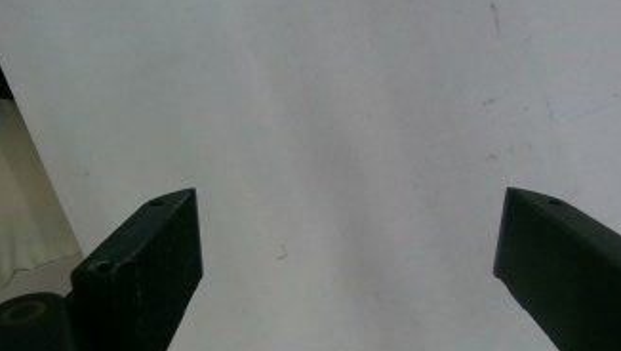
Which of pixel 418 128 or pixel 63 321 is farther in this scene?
pixel 418 128

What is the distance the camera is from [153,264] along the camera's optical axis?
7.5cm

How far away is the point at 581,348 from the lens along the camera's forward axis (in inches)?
2.91

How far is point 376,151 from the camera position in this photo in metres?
0.205

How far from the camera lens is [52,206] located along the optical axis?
33.2 centimetres

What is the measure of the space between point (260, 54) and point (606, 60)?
16.6cm

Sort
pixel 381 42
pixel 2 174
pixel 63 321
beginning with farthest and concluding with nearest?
1. pixel 2 174
2. pixel 381 42
3. pixel 63 321

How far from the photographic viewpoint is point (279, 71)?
0.662ft

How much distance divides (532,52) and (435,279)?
120 millimetres

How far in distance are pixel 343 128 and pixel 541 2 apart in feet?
0.359

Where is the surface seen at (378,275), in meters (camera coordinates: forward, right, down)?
(0.211, 0.035, 0.051)

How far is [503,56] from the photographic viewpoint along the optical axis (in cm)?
19.9

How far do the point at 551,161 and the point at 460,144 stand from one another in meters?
0.046

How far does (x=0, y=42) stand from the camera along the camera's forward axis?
0.203 m

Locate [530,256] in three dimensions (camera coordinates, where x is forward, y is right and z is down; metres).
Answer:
(0.090, 0.048, 0.018)

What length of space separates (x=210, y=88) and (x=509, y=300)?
18.6 cm

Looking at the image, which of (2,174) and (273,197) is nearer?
(273,197)

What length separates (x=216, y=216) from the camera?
0.687ft

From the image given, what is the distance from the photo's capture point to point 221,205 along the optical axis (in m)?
0.209

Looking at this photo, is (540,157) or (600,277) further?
(540,157)

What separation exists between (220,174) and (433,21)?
126 mm

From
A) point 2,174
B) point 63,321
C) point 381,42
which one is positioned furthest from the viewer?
point 2,174

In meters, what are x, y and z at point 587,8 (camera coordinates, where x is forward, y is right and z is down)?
(0.196, 0.130, -0.078)
